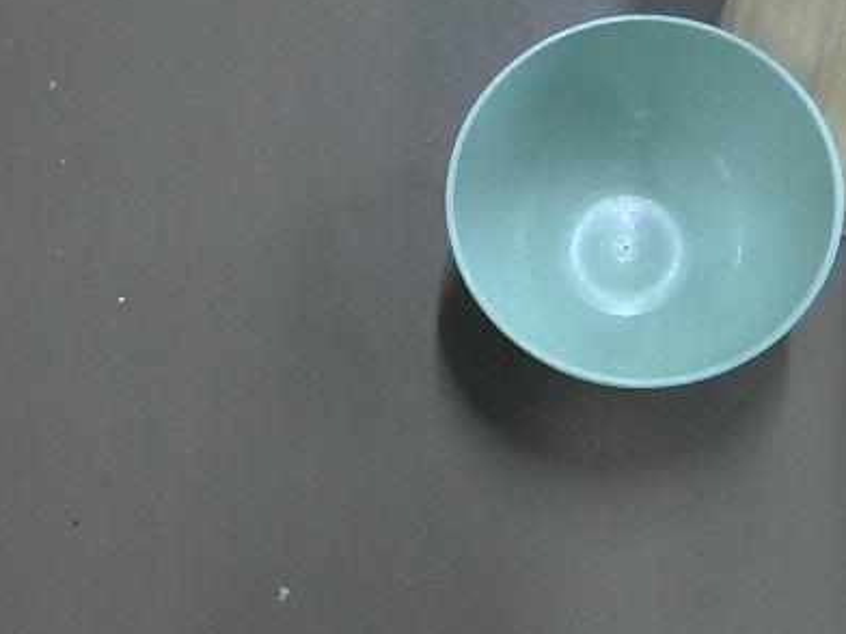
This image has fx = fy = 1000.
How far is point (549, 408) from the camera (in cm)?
39.0
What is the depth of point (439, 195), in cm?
40.6
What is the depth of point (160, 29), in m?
0.427
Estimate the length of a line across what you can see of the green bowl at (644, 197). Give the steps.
Physical span ≈ 13.4 cm
Edges: (445, 202), (842, 202)
Span in pixels = 842 - 445 = 397 px
